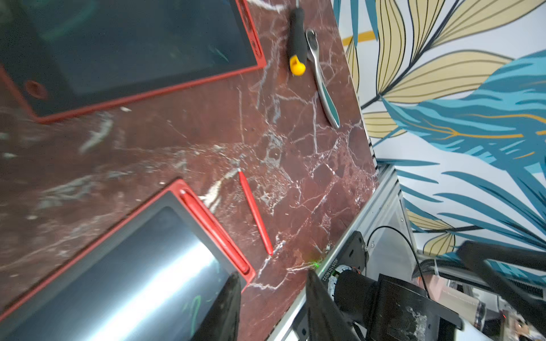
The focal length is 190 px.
Prompt: Give me the side offset to the red stylus near <245, 186>, measured from the fingertips. In millimetres, please.
Response: 33 millimeters left

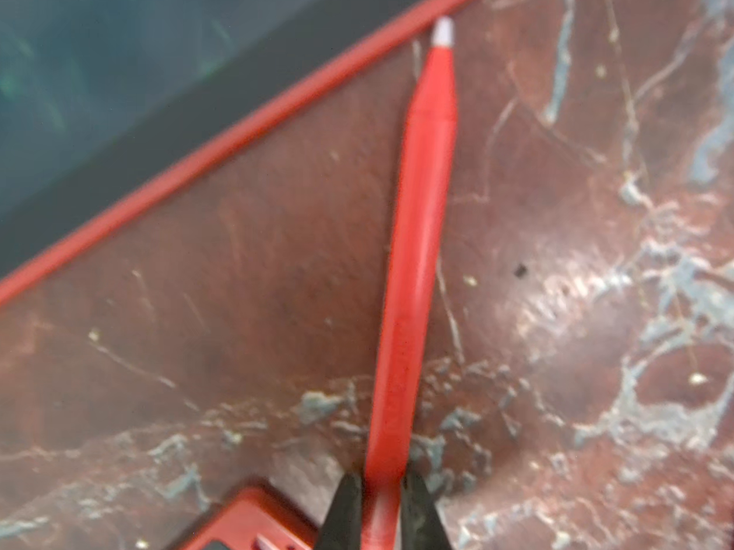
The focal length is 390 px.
Prompt: Give me the side offset to the red stylus near <432, 113>, measured from the fingertips. In millimetres, please.
Response: 9 millimeters right

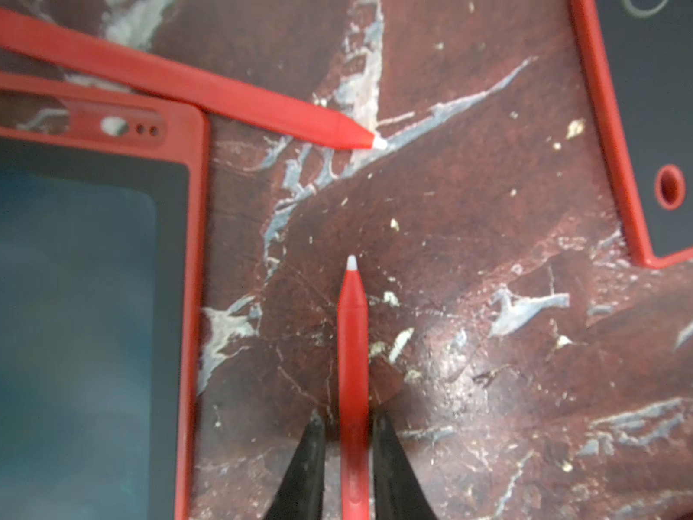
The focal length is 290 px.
Prompt: Give me the side offset to the red stylus near <26, 35>, measured from the fingertips. In millimetres, please.
Response: 89 millimeters left

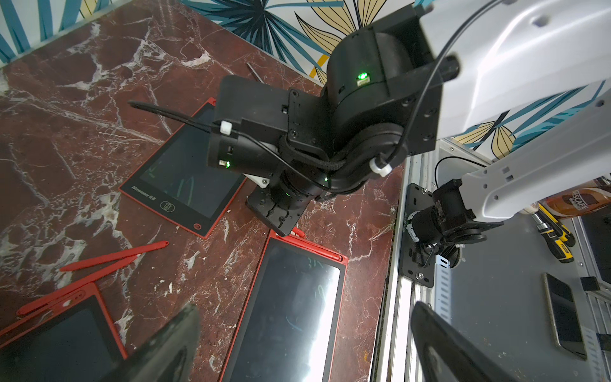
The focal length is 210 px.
Prompt: Give me the side offset to the red stylus near <87, 263>, measured from the fingertips. In millimetres, please.
Response: 274 millimeters left

